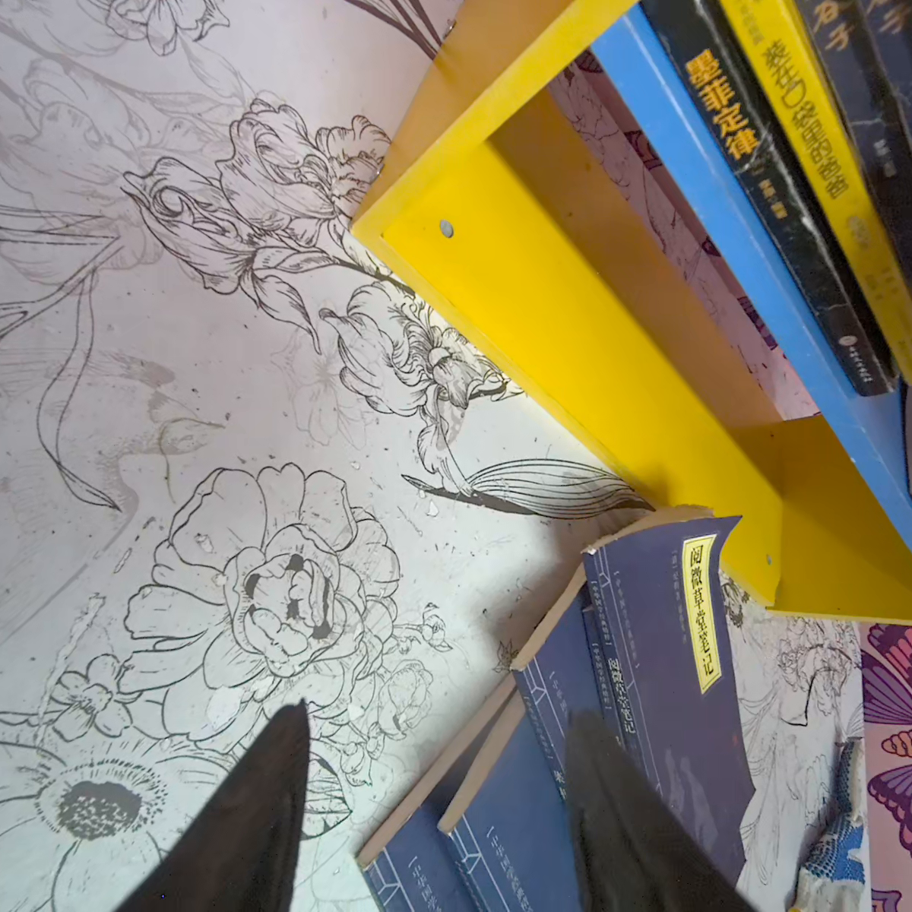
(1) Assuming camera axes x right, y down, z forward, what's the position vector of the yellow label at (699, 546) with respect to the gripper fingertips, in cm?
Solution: [17.0, 0.9, 23.2]
